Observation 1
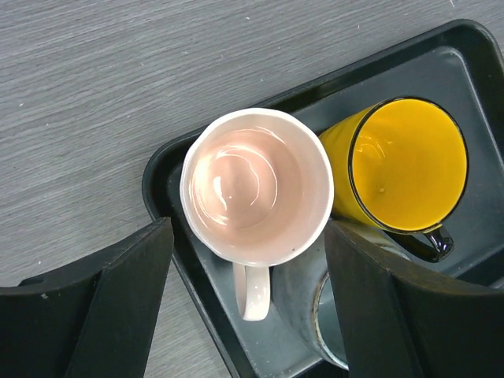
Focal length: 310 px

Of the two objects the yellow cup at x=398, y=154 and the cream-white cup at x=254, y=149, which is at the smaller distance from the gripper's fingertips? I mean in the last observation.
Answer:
cream-white cup
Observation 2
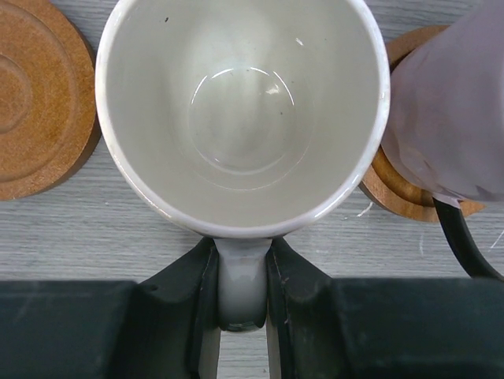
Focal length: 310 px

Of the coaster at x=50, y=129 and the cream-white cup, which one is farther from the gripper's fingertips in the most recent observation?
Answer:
coaster
